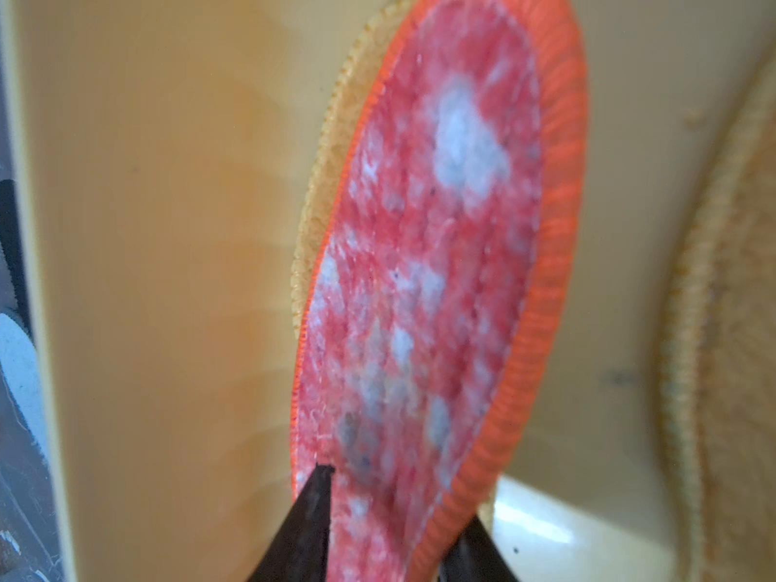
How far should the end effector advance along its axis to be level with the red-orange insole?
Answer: About 0.006 metres.
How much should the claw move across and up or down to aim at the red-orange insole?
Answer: Right: 0.013 metres and up: 0.049 metres.
